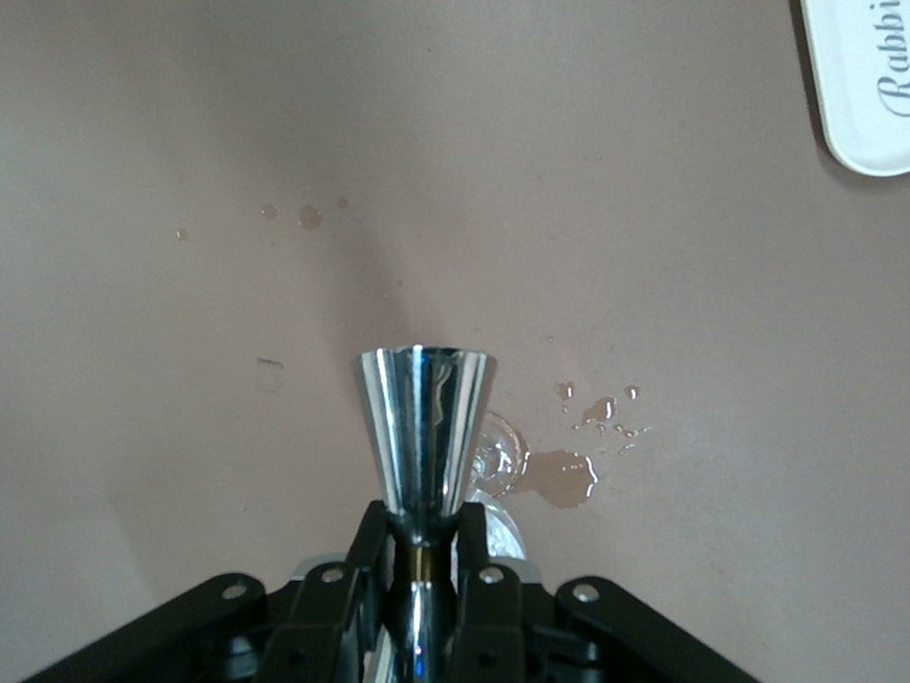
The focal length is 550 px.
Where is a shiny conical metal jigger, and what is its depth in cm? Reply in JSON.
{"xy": [425, 427], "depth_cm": 13.4}
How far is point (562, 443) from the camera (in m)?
0.385
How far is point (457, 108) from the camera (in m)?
0.350
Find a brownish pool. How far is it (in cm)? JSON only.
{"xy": [562, 478], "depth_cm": 39.0}
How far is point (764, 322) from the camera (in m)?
0.353
